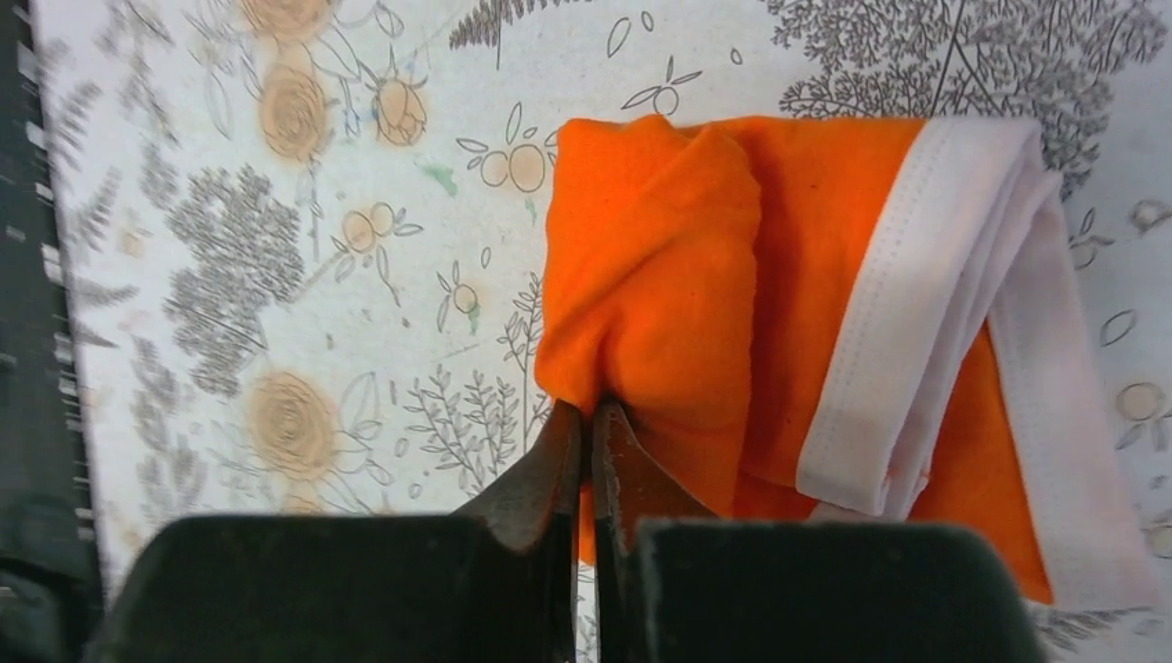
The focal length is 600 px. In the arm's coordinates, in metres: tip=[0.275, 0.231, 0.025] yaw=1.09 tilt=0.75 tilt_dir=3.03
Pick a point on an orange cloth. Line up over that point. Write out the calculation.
Orange cloth: pixel (713, 217)
Spot straight below the gripper: (614, 388)
Offset right in the image ≈ 0.031 m
Offset up in the image ≈ 0.047 m
Image right, in the arm's axes = (cos(yaw), sin(yaw)) = (cos(1.09), sin(1.09)) = (0.462, 0.887)
Image up, in the arm's axes = (-sin(yaw), cos(yaw)) = (-0.887, 0.462)
Move = offset right × image right + offset up × image up = 0.031 × (0.462, 0.887) + 0.047 × (-0.887, 0.462) = (-0.027, 0.049) m
Target = tip + move = (0.275, 0.231) + (-0.027, 0.049) = (0.248, 0.280) m
Length of the move = √((-0.027)² + 0.049²) = 0.056 m
Lined up to begin with (within 0.02 m)? 0.056 ≥ 0.02, so no
